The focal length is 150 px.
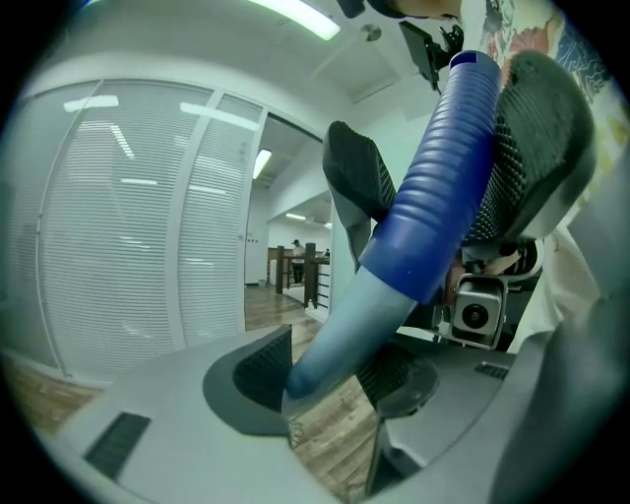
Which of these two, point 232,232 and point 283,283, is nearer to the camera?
point 232,232

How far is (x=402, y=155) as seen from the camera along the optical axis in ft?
3.436

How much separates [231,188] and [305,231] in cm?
366.9

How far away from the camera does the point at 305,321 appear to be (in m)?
2.364

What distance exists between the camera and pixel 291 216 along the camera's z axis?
468.9cm

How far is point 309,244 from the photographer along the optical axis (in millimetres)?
2941

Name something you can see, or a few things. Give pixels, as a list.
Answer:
- ribbed blue grip [433, 188]

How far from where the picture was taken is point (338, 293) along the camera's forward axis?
1.580m

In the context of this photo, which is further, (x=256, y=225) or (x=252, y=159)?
(x=256, y=225)

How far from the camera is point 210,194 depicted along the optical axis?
0.870 meters

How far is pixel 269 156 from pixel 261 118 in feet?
6.360

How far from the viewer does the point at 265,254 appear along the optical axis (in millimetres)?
4864

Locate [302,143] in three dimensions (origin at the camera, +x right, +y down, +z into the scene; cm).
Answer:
(-37.5, -258.6, 306.8)

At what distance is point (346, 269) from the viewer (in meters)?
1.521

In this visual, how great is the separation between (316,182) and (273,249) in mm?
2892

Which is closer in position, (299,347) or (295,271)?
(299,347)

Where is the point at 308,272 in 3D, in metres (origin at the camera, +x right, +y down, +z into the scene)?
(-0.192, 0.401, 2.868)

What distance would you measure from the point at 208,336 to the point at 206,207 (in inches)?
36.10
